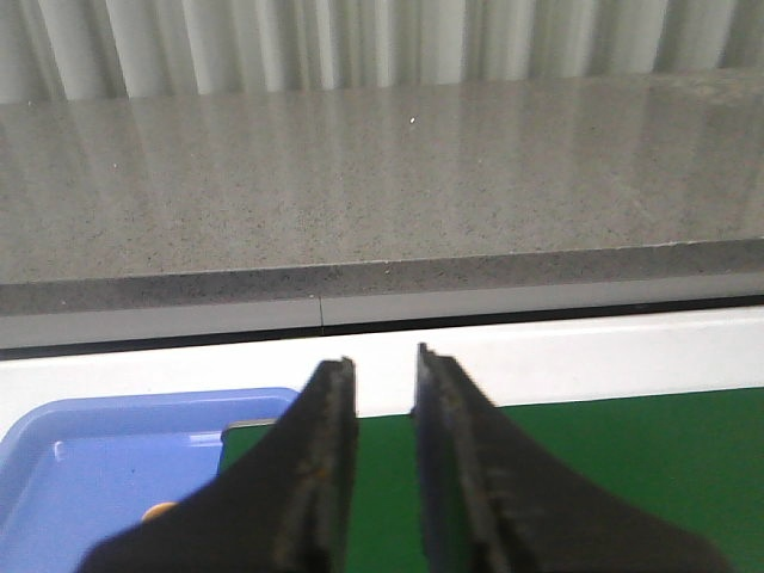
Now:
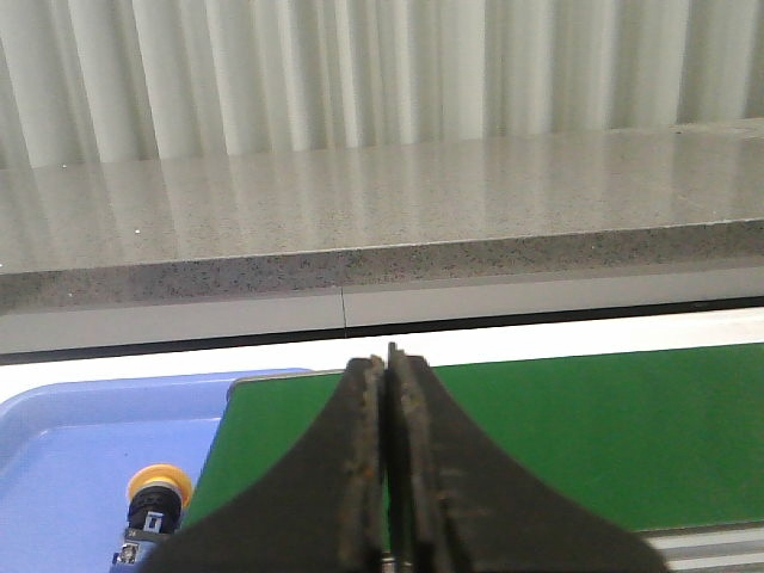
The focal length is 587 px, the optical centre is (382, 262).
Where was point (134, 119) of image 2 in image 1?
[98, 57]
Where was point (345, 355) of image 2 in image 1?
[322, 357]
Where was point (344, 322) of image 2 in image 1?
[319, 322]
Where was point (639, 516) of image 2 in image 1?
out of view
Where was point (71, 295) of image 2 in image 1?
[64, 303]
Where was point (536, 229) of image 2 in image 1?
[500, 245]
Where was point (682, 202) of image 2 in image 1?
[636, 211]
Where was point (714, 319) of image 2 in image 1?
[650, 326]
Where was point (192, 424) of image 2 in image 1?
[189, 437]
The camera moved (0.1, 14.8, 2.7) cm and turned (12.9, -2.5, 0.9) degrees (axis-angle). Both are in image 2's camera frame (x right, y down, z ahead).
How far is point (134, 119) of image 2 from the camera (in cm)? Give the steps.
Match in image 1: (98, 57)
Lens distortion: small
With the camera's turn undone = (98, 57) rotated by (-12.9, 2.5, -0.9) degrees = (140, 203)
Shift in y = 203 − 119 = 84 px
Pixels from centre = 203 − 262 = -59 px
Depth = (focal length × move down − pixels from centre × move ahead) ÷ shift = (587 × 14.8 − (-59) × 2.7) ÷ 84 = (8687.6 − (-159.3)) ÷ 84 = 8846.9 ÷ 84 = 105.3 cm
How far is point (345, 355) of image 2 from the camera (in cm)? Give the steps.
Match in image 1: (322, 357)
Lens distortion: small
With the camera's turn undone = (322, 357) rotated by (-12.9, 2.5, -0.9) degrees = (347, 500)
Shift in y = 500 − 355 = 145 px
Pixels from centre = 500 − 262 = 238 px
Depth = (focal length × move down − pixels from centre × move ahead) ÷ shift = (587 × 14.8 − 238 × 2.7) ÷ 145 = (8687.6 − 642.6) ÷ 145 = 8045 ÷ 145 = 55.5 cm
